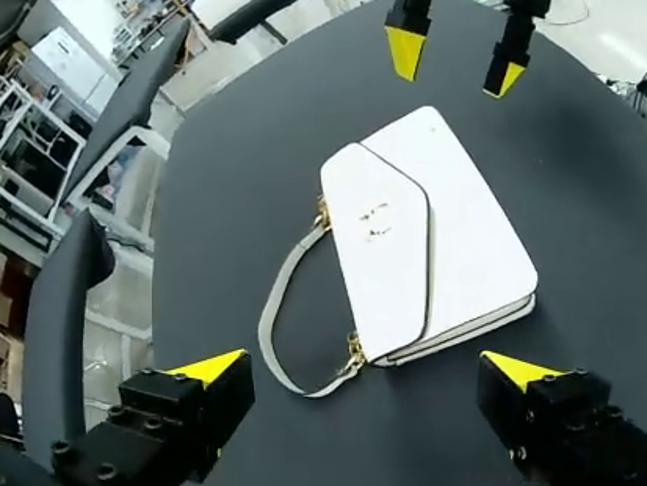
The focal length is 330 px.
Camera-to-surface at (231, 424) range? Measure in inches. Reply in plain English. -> The surface at (231, 424) lies at roughly 3.6 inches from the camera.
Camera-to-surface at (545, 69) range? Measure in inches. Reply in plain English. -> The surface at (545, 69) lies at roughly 12.0 inches from the camera.
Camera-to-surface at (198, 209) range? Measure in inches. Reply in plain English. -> The surface at (198, 209) lies at roughly 20.0 inches from the camera.
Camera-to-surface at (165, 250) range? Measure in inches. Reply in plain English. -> The surface at (165, 250) lies at roughly 20.1 inches from the camera.
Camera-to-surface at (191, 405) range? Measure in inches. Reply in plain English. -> The surface at (191, 405) lies at roughly 2.8 inches from the camera.
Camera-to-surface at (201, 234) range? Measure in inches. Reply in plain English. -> The surface at (201, 234) lies at roughly 18.6 inches from the camera.
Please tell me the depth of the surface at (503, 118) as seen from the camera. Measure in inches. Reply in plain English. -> In camera coordinates, the surface at (503, 118) has a depth of 12.1 inches.
